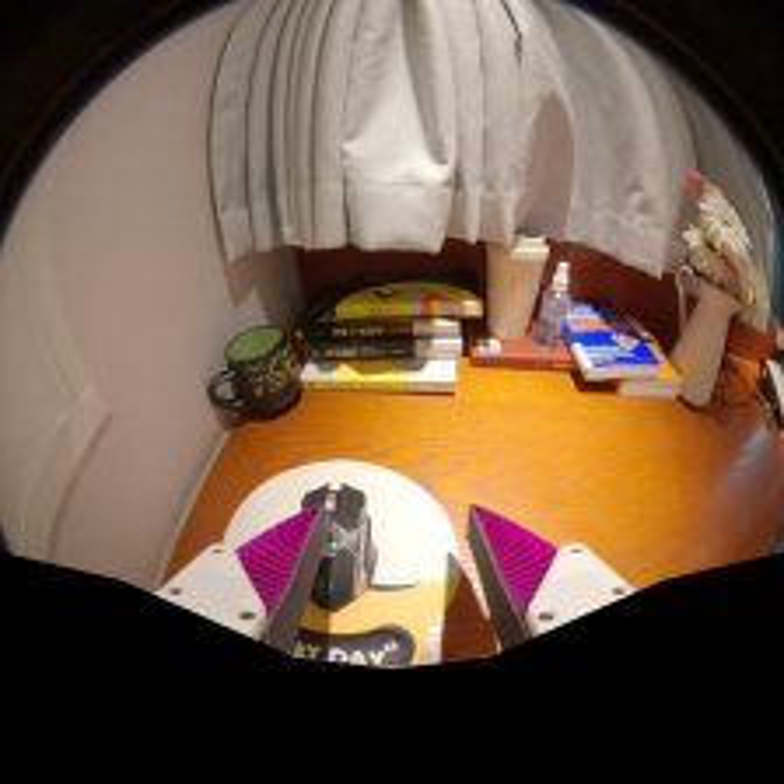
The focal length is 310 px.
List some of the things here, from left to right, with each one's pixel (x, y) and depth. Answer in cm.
- black mug: [260, 376], 34.1 cm
- book: [306, 327], 43.3 cm
- book: [341, 376], 41.7 cm
- round mouse pad: [418, 568], 23.3 cm
- book: [425, 348], 40.4 cm
- book: [449, 292], 42.8 cm
- book: [488, 351], 43.2 cm
- white tumbler: [512, 274], 37.4 cm
- clear spray bottle: [554, 306], 37.7 cm
- book: [600, 341], 38.9 cm

